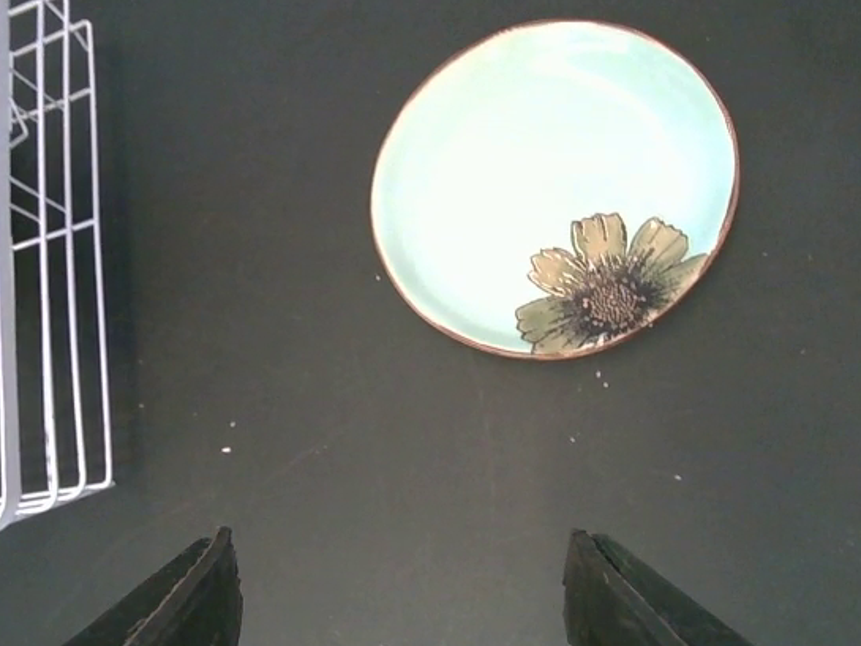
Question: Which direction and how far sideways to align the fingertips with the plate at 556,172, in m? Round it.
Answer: Right 0.09 meters.

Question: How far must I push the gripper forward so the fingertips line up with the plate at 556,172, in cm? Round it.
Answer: Around 30 centimeters.

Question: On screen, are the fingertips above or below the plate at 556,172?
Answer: Below.

